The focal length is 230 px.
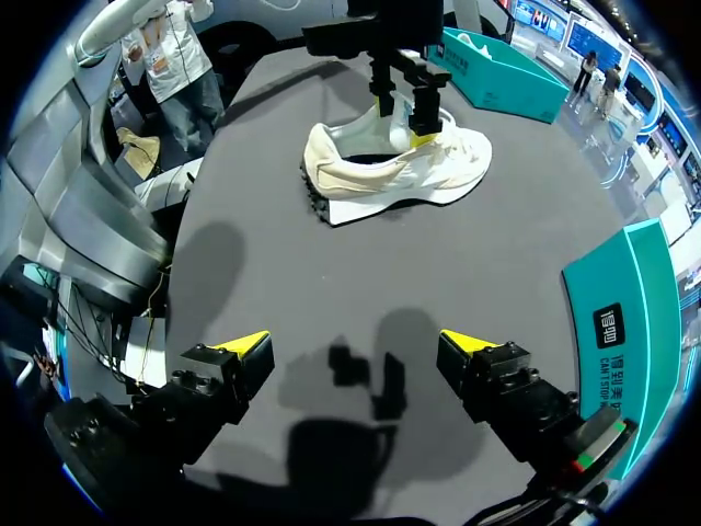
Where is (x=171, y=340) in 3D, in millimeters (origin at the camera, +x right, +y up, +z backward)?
(-268, -128, -240)

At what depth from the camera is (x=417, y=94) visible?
15.9cm

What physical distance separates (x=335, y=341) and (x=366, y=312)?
0.05 m

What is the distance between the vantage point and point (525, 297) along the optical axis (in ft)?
0.80

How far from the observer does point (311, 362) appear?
23.3 centimetres

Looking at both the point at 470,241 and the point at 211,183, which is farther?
the point at 211,183

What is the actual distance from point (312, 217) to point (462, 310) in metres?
0.23

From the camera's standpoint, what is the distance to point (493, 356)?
6.8cm

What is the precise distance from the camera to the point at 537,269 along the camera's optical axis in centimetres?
25.9

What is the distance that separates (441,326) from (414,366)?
0.06 m

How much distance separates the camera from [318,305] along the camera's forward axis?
0.26m

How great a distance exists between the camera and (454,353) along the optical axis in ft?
0.29

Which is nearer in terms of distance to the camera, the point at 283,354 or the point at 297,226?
the point at 283,354

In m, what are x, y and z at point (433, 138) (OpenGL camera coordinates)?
(0.088, 0.129, -0.232)

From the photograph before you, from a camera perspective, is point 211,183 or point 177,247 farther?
point 211,183

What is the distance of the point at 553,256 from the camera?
26.4cm

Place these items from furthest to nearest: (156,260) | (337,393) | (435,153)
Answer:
(156,260) → (435,153) → (337,393)

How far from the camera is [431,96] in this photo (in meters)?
0.15

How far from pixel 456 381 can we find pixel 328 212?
251 mm

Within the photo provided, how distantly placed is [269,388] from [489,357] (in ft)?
0.79

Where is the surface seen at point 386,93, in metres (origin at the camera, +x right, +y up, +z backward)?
(0.037, 0.190, -0.230)

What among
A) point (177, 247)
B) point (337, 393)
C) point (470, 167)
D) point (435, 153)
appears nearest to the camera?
point (337, 393)

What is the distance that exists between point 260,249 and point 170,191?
2.377 feet
